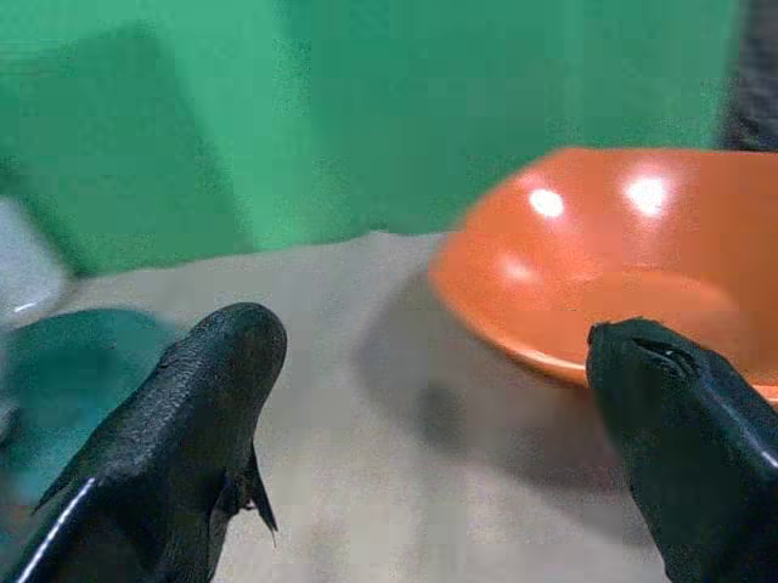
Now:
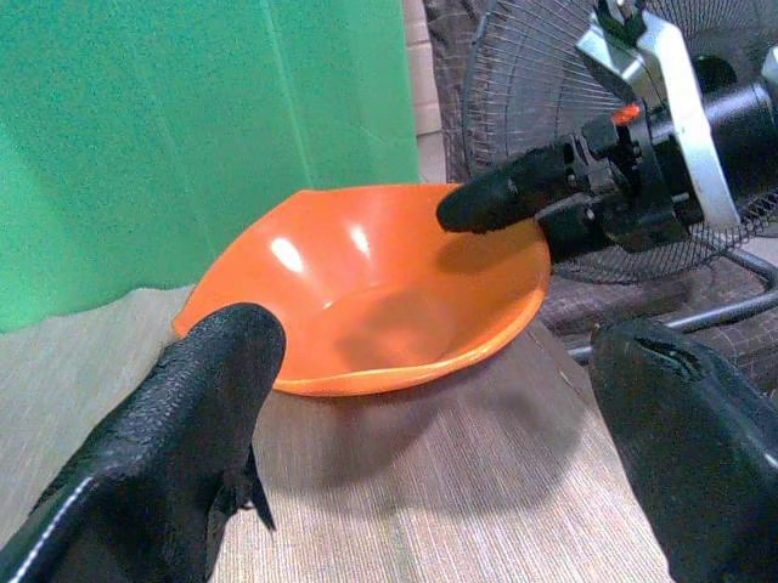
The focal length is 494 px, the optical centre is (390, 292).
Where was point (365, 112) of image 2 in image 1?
[665, 58]
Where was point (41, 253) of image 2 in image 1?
[300, 182]
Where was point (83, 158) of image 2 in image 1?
[351, 92]
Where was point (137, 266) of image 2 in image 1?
[378, 207]
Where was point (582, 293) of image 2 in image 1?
out of view
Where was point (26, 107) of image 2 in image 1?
[313, 38]
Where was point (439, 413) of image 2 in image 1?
hidden
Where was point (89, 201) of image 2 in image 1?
[348, 136]
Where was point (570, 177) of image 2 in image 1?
out of view
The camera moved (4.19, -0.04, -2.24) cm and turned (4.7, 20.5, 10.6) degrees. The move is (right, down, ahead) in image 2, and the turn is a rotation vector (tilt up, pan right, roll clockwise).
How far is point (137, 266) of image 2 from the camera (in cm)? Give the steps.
Match in image 1: (378, 207)
Lens distortion: small
Corrected for the turn = (378, 207) rotated by (-4.7, -20.5, -10.6) degrees = (180, 264)
Shift in x = 180 - 137 = 43 px
Pixels from centre = 180 - 390 = -210 px
Depth = (focal length · move right - pixels from centre · move ahead) / shift = (494 · 4.19 - (-210) · (-2.24)) / 43 = (2069.86 - 470.4) / 43 = 1599.46 / 43 = 37.2 cm
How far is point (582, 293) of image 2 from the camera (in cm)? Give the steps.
Match in image 1: out of view, so can't triangulate
Estimated depth ≈ 69.8 cm
